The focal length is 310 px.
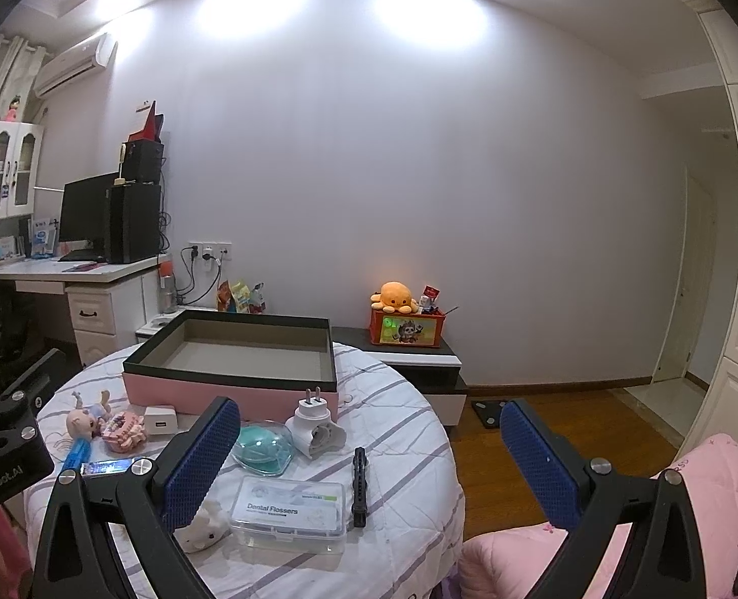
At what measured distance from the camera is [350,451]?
0.31m

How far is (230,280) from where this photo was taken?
1.50m

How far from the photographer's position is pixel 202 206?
4.582 feet

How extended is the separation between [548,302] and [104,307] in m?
2.31

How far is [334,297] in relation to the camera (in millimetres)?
1576

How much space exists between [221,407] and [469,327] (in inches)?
67.45

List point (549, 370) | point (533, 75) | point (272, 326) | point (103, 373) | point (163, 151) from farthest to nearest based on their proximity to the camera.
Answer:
1. point (549, 370)
2. point (533, 75)
3. point (163, 151)
4. point (272, 326)
5. point (103, 373)

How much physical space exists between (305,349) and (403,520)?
37.8cm

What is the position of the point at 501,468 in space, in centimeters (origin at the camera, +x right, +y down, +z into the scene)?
(60.3, 75.8, 116.6)

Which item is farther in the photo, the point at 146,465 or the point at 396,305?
the point at 396,305

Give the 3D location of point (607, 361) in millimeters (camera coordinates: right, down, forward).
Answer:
(1858, 460, 1872)

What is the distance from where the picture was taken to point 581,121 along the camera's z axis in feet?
4.64

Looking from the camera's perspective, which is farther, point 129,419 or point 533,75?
point 533,75

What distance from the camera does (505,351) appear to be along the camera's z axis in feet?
5.74

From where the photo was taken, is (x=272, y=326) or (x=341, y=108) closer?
(x=272, y=326)

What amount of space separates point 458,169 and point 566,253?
2.795ft

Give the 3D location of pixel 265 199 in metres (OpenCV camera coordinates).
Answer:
(-0.507, -0.496, 1.425)

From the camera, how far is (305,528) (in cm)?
17.7

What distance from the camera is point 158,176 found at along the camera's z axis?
1.23m

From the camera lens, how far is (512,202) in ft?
5.01

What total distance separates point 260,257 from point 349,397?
1239 mm

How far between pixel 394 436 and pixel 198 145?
5.405 ft

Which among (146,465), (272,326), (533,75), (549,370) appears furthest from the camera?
(549,370)
